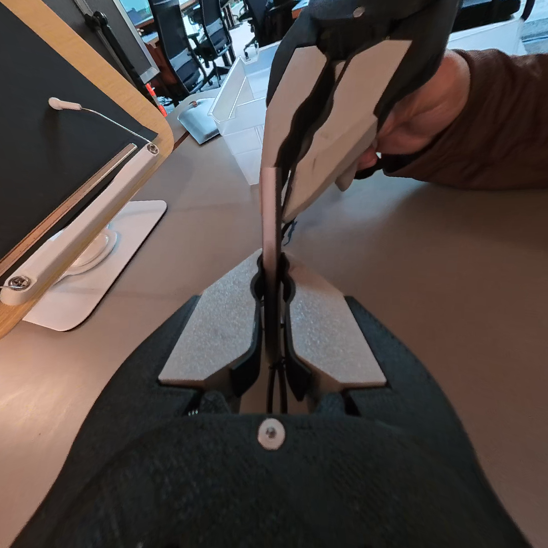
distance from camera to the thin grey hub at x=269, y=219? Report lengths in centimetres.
The camera is 10.6cm from the thin grey hub at x=269, y=219.
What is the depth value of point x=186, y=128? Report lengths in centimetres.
It's about 52.8cm away.
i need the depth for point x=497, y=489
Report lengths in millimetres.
118mm or so.
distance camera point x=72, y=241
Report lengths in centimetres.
Its depth is about 20.5cm.
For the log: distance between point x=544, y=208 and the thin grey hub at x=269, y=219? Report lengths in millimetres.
approx 249mm
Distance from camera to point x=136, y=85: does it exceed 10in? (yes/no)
Yes.
